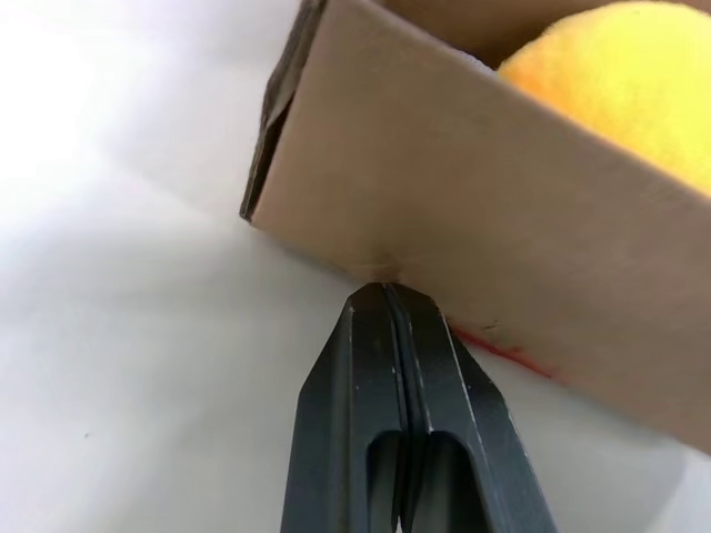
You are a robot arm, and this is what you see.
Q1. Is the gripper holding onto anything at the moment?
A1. No, its fingers are closed with nothing visible between them, and the tips are right by the side of a cardboard box.

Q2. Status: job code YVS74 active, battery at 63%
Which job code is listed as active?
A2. YVS74

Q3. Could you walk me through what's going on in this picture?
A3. A dark gripper with closed fingers points toward the side of an open brown cardboard box on a pale surface. Inside the box is something rounded, fuzzy and yellow-orange. A bit of red shows along the bottom edge of the box.

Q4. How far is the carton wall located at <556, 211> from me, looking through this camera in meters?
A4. Roughly 0.063 metres

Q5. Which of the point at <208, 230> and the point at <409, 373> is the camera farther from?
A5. The point at <208, 230>

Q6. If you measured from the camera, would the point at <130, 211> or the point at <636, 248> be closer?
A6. The point at <636, 248>

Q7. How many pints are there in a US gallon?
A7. 8 pints

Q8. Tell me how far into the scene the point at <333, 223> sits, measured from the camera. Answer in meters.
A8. Roughly 0.082 metres

